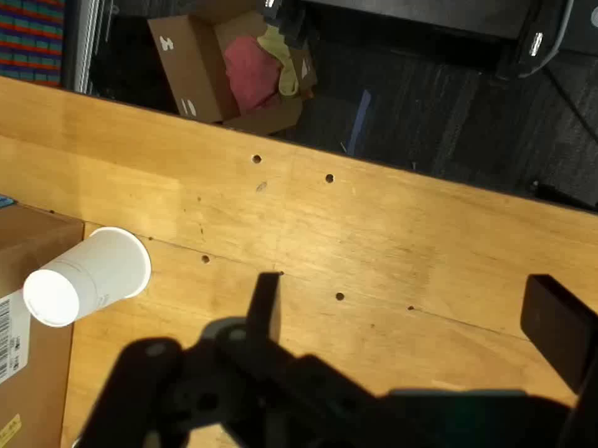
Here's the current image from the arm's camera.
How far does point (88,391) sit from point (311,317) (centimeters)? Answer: It's about 33.1 centimeters.
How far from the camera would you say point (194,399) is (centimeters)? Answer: It's roughly 11.3 centimeters from the lens.
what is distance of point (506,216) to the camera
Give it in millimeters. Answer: 451 millimeters.
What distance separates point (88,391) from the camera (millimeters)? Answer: Roughly 619 millimeters from the viewpoint.
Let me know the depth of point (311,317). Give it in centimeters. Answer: About 52.0 centimeters.
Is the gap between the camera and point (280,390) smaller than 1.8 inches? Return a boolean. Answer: False
